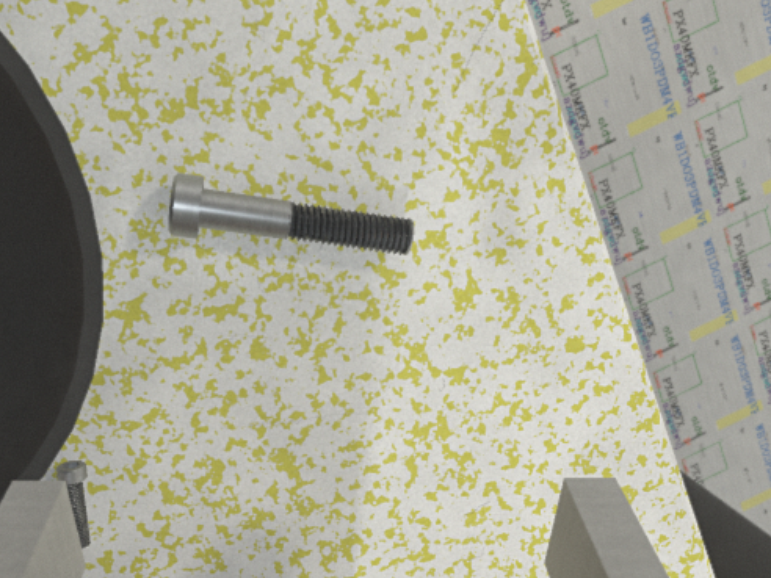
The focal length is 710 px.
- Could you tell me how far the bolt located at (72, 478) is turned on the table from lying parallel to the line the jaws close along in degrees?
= 89
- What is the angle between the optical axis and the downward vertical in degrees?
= 17
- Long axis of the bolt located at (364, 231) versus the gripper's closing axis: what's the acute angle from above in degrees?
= 9
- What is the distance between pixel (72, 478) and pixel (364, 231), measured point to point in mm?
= 82
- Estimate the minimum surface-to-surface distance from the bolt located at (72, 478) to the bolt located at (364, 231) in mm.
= 55
